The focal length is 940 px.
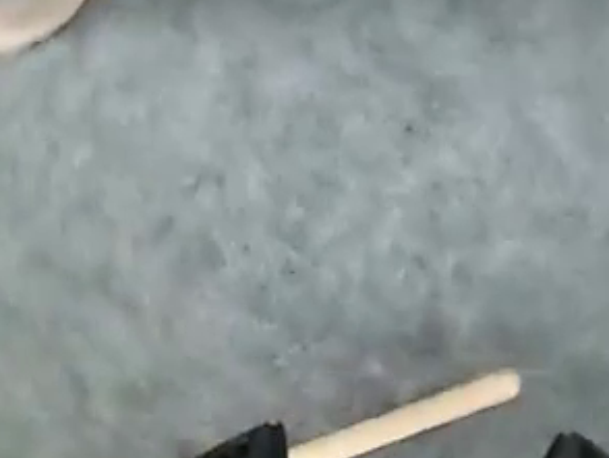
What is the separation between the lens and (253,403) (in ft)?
0.609

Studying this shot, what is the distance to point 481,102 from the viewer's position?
0.181m

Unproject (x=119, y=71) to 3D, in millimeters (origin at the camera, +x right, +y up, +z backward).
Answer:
(-32, 28, -165)

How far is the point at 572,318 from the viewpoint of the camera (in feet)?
0.643

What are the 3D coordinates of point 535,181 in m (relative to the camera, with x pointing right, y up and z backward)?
(0.046, 0.010, -0.188)

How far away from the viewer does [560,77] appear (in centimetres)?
18.3

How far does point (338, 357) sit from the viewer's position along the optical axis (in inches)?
7.37

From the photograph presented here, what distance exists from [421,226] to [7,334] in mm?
81

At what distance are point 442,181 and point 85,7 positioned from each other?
0.074 m

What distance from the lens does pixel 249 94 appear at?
0.171 metres

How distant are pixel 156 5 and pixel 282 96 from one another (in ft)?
0.090

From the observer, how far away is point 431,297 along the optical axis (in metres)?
0.188

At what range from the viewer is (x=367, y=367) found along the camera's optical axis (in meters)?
0.189

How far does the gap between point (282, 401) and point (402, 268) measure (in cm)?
3.6

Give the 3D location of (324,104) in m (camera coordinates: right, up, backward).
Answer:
(0.004, 0.023, -0.174)

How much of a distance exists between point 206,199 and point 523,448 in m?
0.088

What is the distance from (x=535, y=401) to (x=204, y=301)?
0.074 meters

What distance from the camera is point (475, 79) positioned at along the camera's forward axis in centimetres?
18.0
